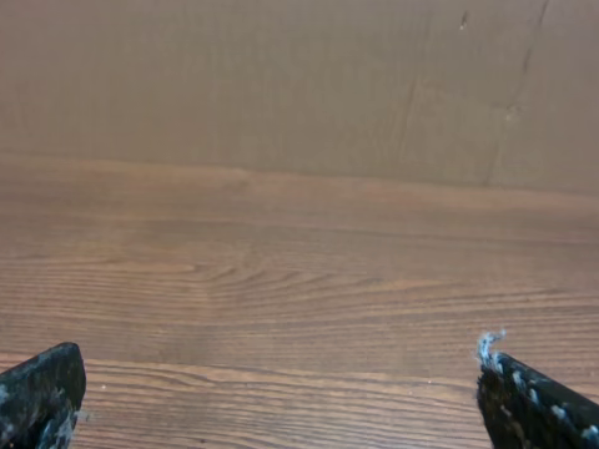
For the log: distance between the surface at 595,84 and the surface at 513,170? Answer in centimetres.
About 15.1 cm.
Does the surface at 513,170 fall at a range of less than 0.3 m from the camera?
no
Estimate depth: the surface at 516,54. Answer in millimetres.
It's roughly 547 mm from the lens.
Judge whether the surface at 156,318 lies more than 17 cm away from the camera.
yes
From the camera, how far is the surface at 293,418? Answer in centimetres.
That's 26.6 cm.
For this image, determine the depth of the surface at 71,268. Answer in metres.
0.378 m from the camera.
